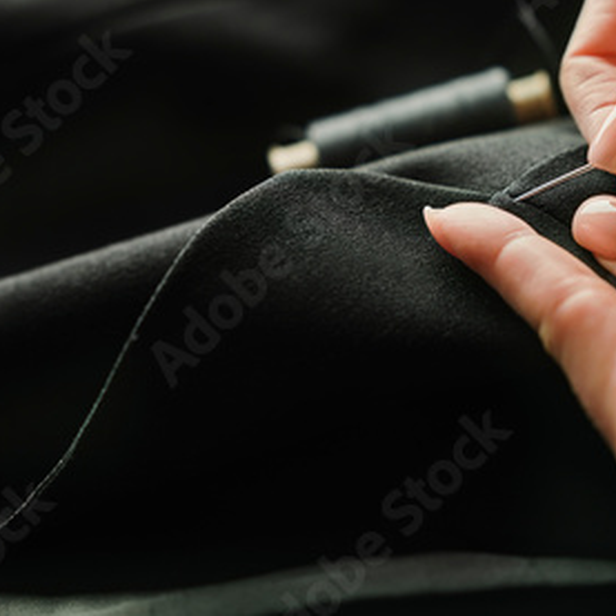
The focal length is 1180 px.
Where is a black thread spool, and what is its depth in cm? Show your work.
Position in the image: (421, 121)
Endpoints: (270, 159), (550, 87)
Apparent size = √((550 - 270)² + (159 - 87)²) = 289 px
Physical size ≈ 5.9 cm
Distance from the camera = focal length · physical size / apparent size = 1180 · 5.9 / 289 = 24.1 cm
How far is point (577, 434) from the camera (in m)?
0.193
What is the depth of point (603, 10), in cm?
22.1
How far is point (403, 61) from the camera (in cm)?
25.8
